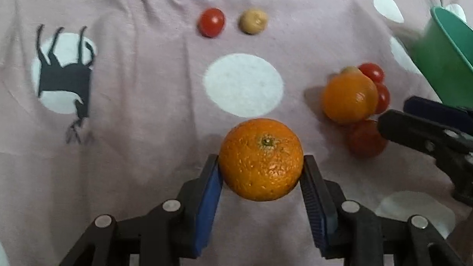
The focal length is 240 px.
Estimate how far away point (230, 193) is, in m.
0.141
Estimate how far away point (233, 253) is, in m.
0.116
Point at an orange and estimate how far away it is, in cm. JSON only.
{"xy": [260, 155], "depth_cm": 9.8}
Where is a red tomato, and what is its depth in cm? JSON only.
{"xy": [210, 24], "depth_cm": 21.6}
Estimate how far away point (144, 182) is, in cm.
13.0
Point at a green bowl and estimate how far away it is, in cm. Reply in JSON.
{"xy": [465, 73], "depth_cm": 16.7}
